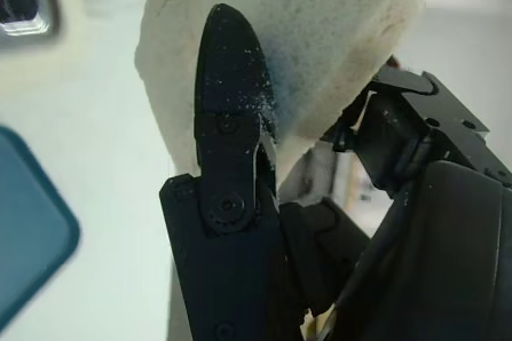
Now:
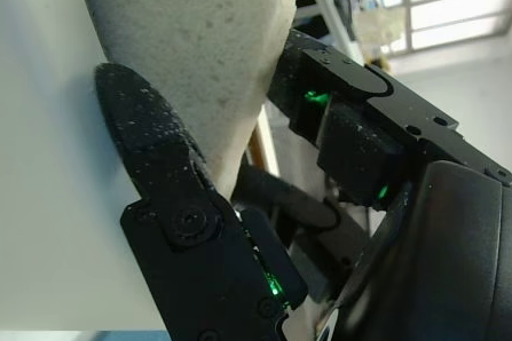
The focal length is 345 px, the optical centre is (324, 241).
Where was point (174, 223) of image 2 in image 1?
moved
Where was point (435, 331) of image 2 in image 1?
on the gripper
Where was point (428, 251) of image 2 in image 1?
on the gripper
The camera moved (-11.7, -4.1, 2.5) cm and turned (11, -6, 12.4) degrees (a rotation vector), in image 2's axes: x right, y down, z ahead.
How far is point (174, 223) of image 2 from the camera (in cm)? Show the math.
Match in image 1: it moved, so can't triangulate
Depth ≈ 7.2 cm
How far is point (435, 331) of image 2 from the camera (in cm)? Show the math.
Match in image 1: it moves with the camera, so can't triangulate
Depth ≈ 5.5 cm
